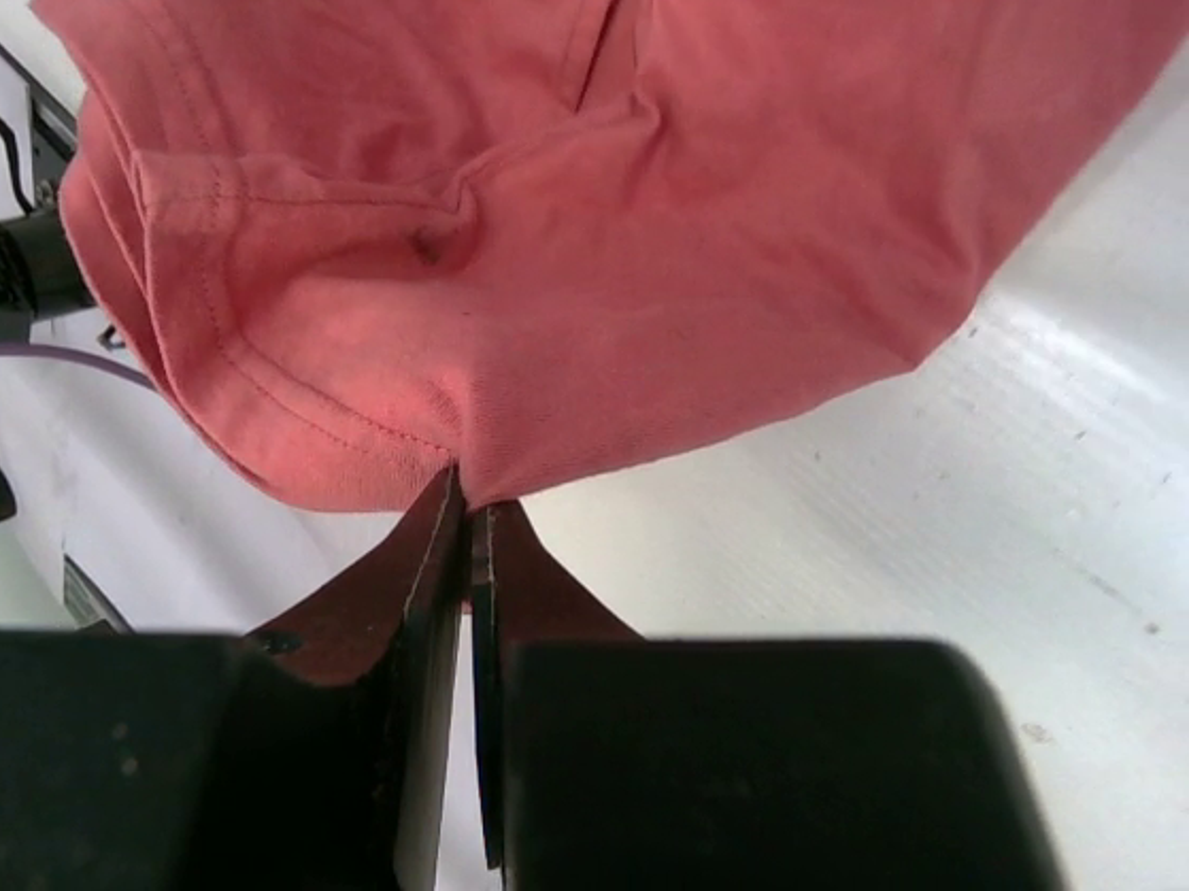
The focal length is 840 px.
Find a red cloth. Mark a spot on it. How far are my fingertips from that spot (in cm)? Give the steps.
Where the fingertips would meet: pixel (473, 486), depth ≈ 14.9 cm
Red cloth: pixel (539, 177), depth ≈ 24.0 cm
Ahead = object depth - fingertip depth = 24.0 - 14.9 = 9.1 cm
Right of the fingertips ≈ 1.5 cm
Down from the fingertips ≈ -7.9 cm
Distance = sqrt(ahead^2 + right^2 + down^2) = sqrt(9.1^2 + 1.5^2 + (-7.9)^2) = 12.1 cm
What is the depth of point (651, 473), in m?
0.297
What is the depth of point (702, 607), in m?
0.302
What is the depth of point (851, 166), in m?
0.207
